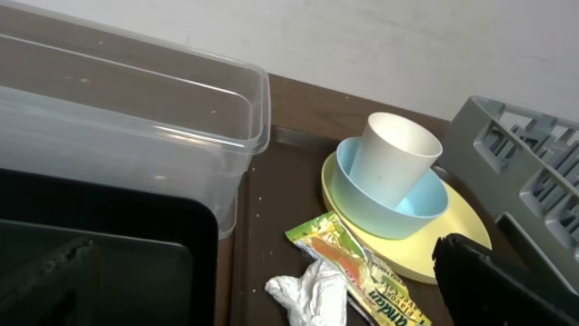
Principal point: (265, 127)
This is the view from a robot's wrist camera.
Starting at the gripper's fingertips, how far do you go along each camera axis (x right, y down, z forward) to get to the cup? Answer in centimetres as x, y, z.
(10.6, 0.3, 24.2)

